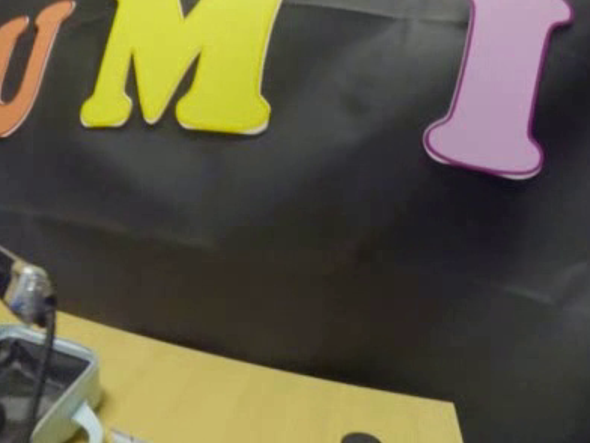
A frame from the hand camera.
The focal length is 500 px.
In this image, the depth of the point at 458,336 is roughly 69.7 cm.
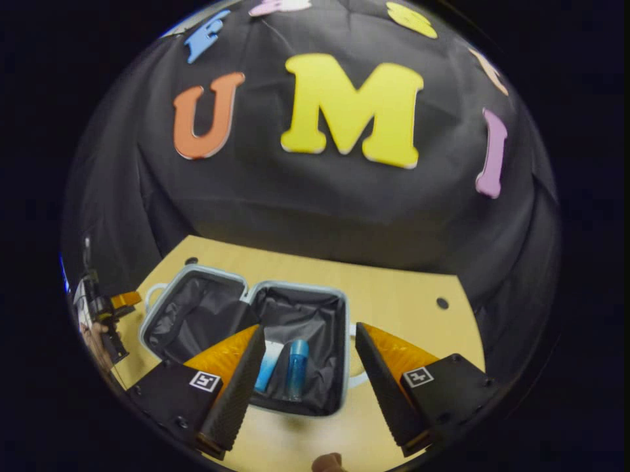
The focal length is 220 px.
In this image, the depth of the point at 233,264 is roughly 61.8 cm.
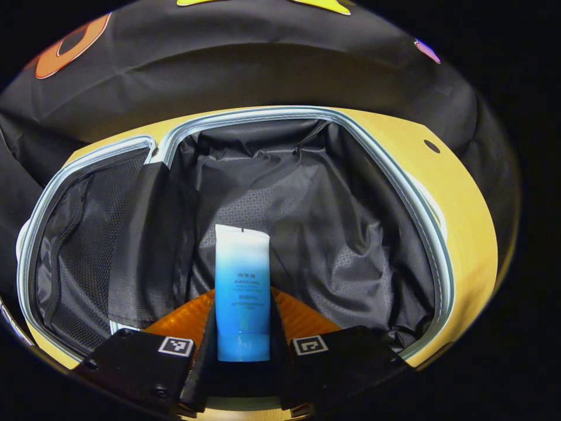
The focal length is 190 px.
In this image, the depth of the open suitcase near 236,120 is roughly 19.4 cm.
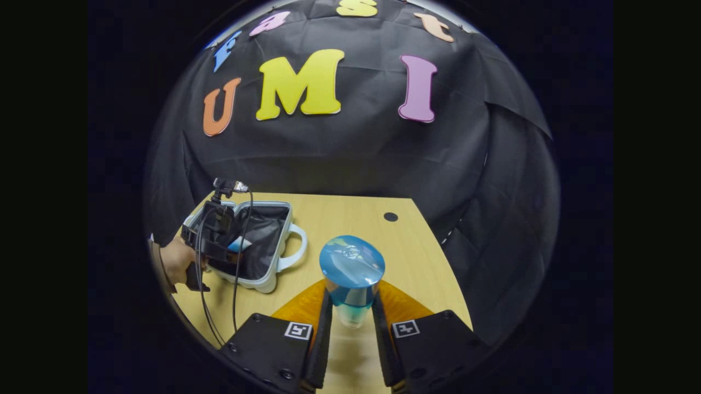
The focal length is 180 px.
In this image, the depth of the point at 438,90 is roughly 49.7 cm.
